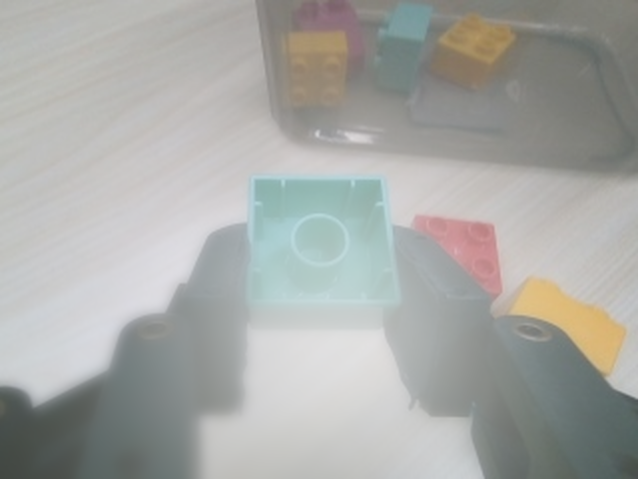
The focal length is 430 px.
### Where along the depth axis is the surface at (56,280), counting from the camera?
18 cm

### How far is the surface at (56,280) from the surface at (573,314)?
20 cm

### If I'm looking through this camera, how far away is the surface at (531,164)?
22 cm

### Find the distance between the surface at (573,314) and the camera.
15 cm

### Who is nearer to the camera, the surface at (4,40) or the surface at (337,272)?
The surface at (337,272)

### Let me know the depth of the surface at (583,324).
15 cm

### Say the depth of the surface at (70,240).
19 cm

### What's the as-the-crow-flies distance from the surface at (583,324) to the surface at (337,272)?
10 cm

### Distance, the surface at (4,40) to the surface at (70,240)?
18 cm

